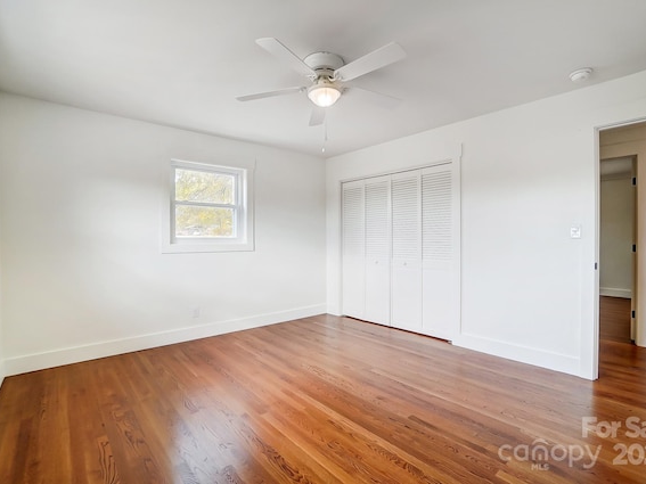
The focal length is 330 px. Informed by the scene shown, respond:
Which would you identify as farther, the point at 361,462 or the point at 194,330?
the point at 194,330

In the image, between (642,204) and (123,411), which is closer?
(123,411)

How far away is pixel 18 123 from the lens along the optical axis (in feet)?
9.96

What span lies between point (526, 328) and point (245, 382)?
268cm

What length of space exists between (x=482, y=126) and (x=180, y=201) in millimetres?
3539

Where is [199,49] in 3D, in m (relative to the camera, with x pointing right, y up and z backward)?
(-0.83, 1.31, -2.25)

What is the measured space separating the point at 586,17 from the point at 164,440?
353cm

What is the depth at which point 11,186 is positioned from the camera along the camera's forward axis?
9.86 ft

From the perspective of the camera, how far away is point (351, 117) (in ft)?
11.4

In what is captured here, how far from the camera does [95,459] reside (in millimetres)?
1847

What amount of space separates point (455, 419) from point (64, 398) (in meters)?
2.88

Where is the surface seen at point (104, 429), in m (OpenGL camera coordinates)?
(-1.39, -1.19, -2.13)

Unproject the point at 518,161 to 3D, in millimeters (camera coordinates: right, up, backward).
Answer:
(1947, 803, -3159)

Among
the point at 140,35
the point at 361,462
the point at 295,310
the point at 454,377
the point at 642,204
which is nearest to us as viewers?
the point at 361,462

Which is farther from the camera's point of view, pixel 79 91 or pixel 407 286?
pixel 407 286

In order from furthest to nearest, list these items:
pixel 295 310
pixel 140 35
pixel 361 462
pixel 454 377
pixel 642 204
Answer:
pixel 295 310
pixel 642 204
pixel 454 377
pixel 140 35
pixel 361 462

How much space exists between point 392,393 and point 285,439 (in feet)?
3.11

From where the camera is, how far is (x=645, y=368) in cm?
288

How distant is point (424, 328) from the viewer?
4055 mm

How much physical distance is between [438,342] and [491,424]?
1722 mm

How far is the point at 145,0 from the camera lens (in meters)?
1.80

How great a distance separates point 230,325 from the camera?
4.28m

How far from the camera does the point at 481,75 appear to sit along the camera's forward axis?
8.34 feet
